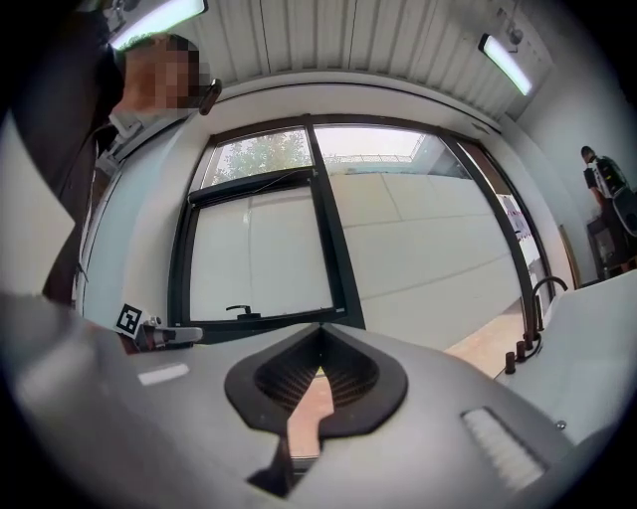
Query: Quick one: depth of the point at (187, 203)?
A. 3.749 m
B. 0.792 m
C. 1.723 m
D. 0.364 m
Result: B. 0.792 m
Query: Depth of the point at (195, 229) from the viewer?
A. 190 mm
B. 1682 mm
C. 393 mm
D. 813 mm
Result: D. 813 mm
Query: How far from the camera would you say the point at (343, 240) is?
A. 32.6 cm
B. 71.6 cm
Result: B. 71.6 cm
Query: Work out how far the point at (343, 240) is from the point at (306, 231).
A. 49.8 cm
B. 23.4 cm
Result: B. 23.4 cm
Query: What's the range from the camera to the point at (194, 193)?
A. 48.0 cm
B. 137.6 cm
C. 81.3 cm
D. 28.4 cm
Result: C. 81.3 cm
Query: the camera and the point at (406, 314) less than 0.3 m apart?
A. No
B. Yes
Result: A. No
